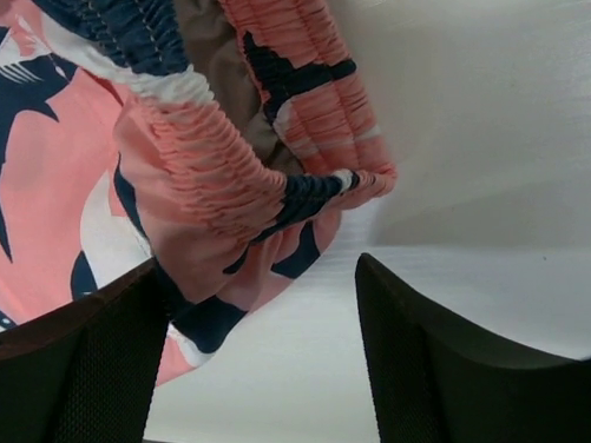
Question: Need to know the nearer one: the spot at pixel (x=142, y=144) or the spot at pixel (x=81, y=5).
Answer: the spot at pixel (x=81, y=5)

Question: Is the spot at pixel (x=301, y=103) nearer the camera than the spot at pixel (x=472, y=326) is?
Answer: no

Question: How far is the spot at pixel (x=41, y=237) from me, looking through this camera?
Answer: 195 millimeters

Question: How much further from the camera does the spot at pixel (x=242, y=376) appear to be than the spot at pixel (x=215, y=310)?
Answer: 94 millimeters

